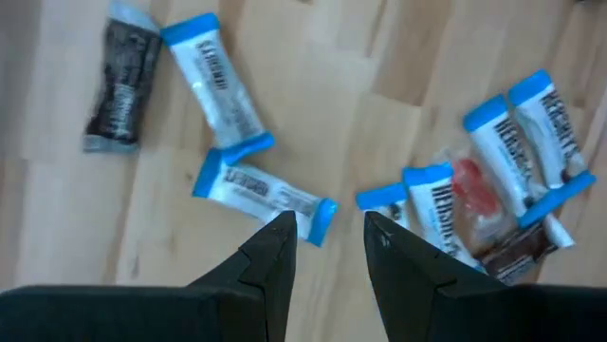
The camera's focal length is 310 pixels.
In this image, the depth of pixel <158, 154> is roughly 20.1 centimetres.
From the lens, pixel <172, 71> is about 19.5 centimetres away.
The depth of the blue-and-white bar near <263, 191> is 19.6 centimetres.
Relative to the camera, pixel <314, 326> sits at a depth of 22.7 centimetres.
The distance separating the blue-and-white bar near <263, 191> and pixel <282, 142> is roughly 3.6 centimetres.
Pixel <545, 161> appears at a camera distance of 21.6 centimetres.
